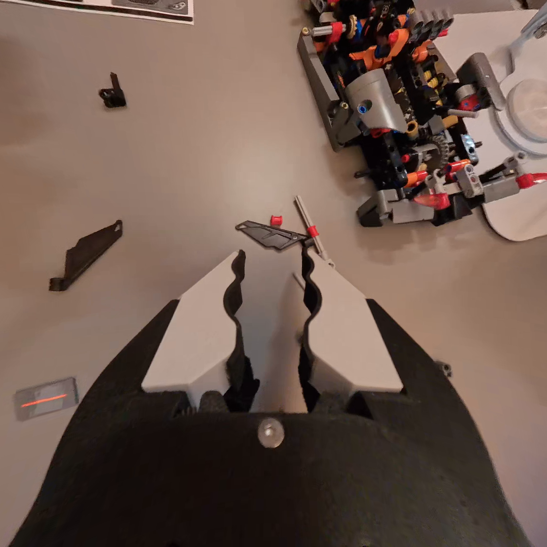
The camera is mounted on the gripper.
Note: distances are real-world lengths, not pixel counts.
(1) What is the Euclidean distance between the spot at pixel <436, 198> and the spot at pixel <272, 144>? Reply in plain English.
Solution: Somewhere around 12.4 centimeters.
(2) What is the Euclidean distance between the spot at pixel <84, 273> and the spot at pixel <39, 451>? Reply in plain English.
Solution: Somewhere around 10.9 centimeters.
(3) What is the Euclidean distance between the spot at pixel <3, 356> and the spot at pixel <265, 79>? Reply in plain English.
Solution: Somewhere around 27.0 centimeters.
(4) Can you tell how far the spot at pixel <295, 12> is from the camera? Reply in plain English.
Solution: Estimated at 20.2 centimeters.
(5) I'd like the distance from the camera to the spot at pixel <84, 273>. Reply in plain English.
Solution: Approximately 15.4 centimeters.
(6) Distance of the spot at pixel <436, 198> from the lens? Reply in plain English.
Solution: Roughly 13.9 centimeters.
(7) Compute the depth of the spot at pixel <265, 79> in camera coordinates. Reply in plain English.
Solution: It's 19.0 centimeters away.
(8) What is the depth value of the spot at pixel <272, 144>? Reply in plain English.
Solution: Looks like 18.5 centimeters.
